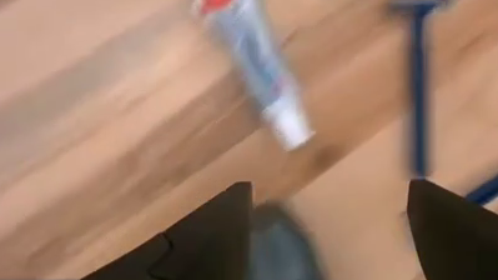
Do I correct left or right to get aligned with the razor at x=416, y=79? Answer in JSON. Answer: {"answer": "right"}
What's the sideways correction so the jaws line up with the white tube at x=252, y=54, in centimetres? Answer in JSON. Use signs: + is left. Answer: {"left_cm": 3.5}
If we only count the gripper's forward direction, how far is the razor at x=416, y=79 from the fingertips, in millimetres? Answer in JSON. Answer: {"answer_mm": 152}
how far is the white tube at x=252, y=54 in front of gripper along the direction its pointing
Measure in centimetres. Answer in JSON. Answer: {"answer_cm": 12.3}
